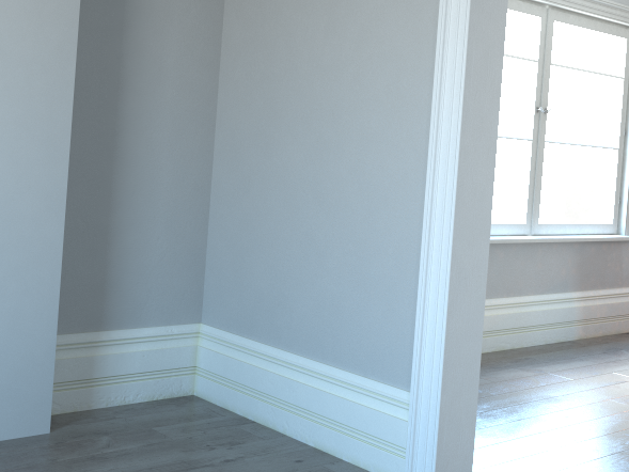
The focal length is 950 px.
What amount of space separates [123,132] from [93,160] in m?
0.20

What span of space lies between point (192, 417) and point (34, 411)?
0.74m

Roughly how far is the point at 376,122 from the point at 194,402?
175 centimetres

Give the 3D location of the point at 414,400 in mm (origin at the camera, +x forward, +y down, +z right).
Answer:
(3730, 639, 392)

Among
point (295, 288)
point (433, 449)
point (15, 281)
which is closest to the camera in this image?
point (433, 449)

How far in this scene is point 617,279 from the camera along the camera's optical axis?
24.4ft

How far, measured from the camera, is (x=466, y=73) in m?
3.55

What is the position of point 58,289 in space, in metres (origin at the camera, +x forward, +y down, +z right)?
(4.10, 0.22, -1.08)

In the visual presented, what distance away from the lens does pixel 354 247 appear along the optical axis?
4.05 metres

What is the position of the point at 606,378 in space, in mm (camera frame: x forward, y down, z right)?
(5861, 880, 1804)

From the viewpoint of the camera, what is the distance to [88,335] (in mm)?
4517

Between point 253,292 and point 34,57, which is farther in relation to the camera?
point 253,292

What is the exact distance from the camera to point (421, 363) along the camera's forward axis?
3.72 metres

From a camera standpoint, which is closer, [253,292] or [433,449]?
[433,449]

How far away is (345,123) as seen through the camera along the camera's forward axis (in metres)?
4.09

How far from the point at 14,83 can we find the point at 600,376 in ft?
12.9

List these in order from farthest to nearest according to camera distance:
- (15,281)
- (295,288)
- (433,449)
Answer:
(295,288)
(15,281)
(433,449)

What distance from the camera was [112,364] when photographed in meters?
4.58

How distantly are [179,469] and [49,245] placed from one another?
1.08 meters

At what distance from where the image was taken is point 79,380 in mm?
4493

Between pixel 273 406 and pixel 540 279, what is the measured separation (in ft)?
9.93

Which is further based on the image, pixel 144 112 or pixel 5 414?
pixel 144 112

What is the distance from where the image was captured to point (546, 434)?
4.60 metres
